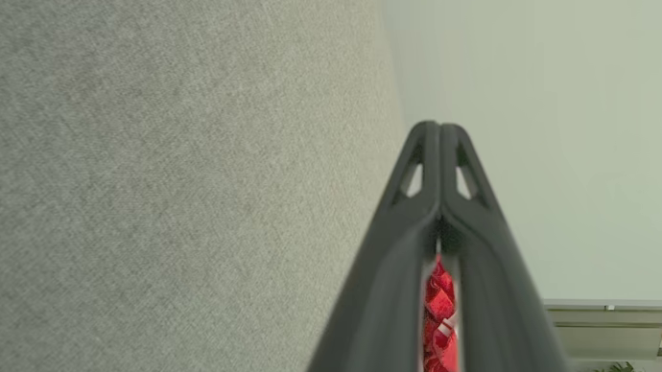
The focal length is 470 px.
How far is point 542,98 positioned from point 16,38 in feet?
2.734

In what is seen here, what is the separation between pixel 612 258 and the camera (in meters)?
1.040

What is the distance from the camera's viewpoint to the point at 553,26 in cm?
72.0

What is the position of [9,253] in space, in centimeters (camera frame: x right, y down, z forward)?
(-9.7, 2.0, 16.3)

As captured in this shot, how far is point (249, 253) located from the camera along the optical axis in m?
0.261

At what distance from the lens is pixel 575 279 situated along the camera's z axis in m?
1.115

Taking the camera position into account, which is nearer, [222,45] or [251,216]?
[222,45]

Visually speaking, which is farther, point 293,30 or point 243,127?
point 293,30

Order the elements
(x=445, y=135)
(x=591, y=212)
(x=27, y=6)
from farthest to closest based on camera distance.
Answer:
(x=591, y=212) > (x=27, y=6) > (x=445, y=135)

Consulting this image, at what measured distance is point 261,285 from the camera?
10.75 inches

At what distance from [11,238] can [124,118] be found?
5.1 centimetres

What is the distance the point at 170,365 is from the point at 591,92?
0.817m

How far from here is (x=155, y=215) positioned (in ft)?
0.672

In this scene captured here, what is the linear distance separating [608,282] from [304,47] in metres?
1.120

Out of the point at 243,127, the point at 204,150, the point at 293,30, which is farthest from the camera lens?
the point at 293,30

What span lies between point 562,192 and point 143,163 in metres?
0.942

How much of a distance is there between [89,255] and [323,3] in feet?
0.711

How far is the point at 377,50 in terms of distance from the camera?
1.431ft

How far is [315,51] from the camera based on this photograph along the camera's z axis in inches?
12.06

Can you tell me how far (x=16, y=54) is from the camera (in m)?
0.150

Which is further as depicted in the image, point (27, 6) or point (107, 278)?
point (107, 278)

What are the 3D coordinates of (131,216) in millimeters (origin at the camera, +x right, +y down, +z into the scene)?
(-74, 10, 196)

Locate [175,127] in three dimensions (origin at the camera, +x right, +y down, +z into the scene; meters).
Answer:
(-0.064, -0.026, 0.206)
